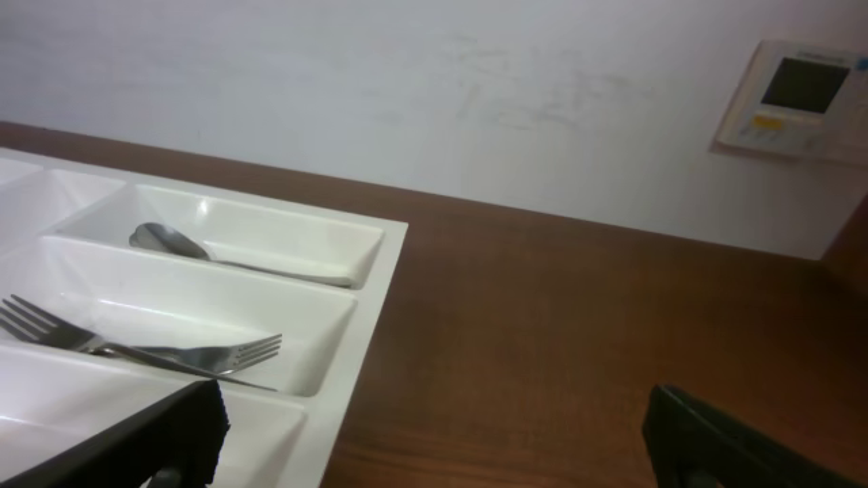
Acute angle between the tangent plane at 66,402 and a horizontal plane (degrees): 81 deg
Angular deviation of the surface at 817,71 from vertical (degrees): 0 deg
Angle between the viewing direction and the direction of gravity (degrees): 61 deg
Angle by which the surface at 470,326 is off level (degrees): 0 deg
